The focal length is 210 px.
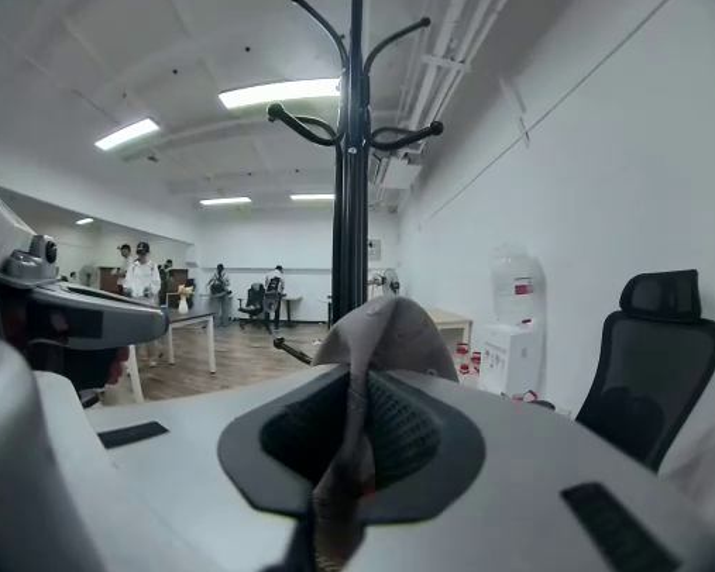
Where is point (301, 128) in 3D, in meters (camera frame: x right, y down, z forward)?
(-0.078, -0.214, 0.241)

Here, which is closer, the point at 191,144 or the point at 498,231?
the point at 498,231

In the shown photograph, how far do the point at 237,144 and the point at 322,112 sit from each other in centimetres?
180.3

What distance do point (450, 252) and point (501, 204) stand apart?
3.739ft

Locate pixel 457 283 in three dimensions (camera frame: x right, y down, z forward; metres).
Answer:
(1.233, -0.009, 2.500)

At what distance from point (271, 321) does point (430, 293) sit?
13.892 ft

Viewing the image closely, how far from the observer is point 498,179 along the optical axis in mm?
1523

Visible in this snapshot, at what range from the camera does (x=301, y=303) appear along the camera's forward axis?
5.587 meters

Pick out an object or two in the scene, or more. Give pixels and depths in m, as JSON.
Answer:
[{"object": "grey fabric", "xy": [378, 327], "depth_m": 0.113}]

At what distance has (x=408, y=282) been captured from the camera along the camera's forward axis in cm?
476.6

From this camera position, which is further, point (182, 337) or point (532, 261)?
point (182, 337)

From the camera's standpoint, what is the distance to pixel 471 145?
1.829 metres

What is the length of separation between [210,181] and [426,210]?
517.8 centimetres

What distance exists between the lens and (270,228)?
17.941 ft

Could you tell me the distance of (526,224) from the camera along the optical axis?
1272 mm

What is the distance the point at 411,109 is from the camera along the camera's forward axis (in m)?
2.076

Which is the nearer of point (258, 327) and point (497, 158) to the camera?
point (497, 158)

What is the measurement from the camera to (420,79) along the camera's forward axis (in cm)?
161.5
